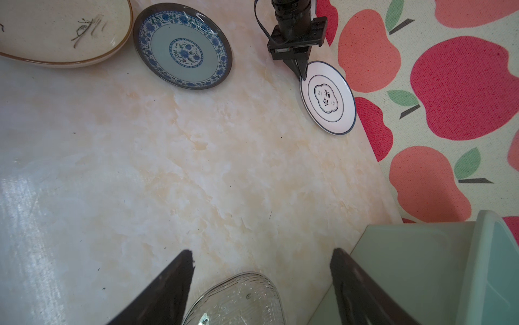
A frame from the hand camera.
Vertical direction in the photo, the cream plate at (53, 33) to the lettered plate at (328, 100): down.
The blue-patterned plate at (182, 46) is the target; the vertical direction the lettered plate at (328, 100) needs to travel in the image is up.
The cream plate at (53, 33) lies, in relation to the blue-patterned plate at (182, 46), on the left side of it in the image.
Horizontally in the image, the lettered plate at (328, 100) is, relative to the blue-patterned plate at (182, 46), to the right.
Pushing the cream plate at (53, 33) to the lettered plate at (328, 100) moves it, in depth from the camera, farther
